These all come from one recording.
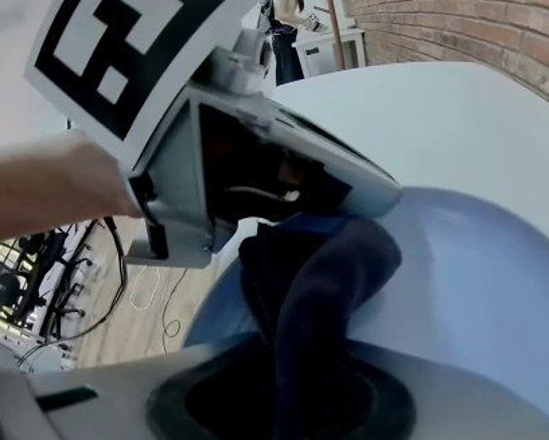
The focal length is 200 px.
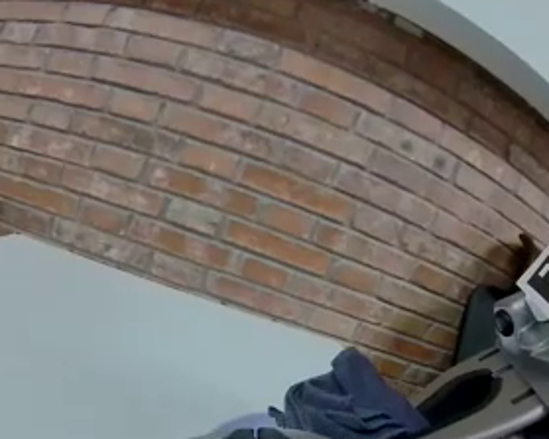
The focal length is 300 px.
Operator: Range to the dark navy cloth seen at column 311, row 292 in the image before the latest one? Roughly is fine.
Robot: Approx. 7 centimeters.
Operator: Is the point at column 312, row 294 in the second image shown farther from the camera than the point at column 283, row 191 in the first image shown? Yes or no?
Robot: Yes.
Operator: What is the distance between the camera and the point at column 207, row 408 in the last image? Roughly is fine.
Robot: Approx. 31 centimeters.
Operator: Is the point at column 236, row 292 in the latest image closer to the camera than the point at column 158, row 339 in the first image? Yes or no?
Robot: Yes.
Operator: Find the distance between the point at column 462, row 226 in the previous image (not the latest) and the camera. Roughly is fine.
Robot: Approx. 11 centimeters.
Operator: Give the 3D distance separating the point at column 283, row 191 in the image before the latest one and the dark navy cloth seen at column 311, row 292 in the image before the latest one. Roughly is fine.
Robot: Approx. 6 centimeters.
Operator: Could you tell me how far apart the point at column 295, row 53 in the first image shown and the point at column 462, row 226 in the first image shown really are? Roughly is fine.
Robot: Approx. 220 centimeters.
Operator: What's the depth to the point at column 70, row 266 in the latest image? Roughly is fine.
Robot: Approx. 52 centimeters.
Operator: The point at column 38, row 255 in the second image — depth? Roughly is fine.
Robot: Approx. 51 centimeters.
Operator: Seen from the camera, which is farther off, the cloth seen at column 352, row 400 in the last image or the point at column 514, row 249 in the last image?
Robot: The point at column 514, row 249 in the last image.
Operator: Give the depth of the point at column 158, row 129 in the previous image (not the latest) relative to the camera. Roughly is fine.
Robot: Approx. 7 centimeters.
